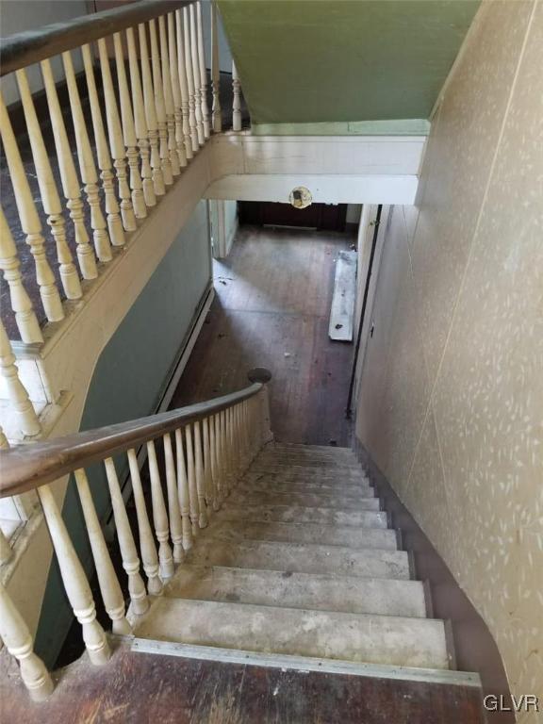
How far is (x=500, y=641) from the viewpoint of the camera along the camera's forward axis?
42.4 inches

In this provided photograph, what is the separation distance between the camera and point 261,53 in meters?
2.29

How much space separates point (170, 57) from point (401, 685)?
8.16 feet

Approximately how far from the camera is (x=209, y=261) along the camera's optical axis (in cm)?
663

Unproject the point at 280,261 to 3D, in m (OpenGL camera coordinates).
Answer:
(0.15, 1.63, -7.92)

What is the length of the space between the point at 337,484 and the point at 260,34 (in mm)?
2685

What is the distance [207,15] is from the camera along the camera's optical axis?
4.26m

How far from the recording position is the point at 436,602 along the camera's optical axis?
60.2 inches

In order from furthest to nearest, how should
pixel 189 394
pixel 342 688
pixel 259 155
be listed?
pixel 189 394 → pixel 259 155 → pixel 342 688

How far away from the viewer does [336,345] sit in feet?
20.2

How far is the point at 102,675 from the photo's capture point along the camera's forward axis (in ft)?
3.75

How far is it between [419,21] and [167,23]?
1.13m

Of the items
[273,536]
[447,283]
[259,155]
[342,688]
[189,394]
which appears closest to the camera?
[342,688]

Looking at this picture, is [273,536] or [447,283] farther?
[273,536]

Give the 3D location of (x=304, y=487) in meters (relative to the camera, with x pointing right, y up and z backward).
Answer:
(0.21, -0.82, -3.18)

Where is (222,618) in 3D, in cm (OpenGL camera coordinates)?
(-14, -73, -139)

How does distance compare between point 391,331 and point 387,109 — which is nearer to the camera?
point 387,109

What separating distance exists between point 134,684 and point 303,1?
235cm

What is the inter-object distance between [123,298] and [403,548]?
1558 millimetres

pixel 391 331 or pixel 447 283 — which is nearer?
pixel 447 283

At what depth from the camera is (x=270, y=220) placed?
29.2 feet

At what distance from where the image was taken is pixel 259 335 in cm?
628

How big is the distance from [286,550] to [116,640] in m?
0.93
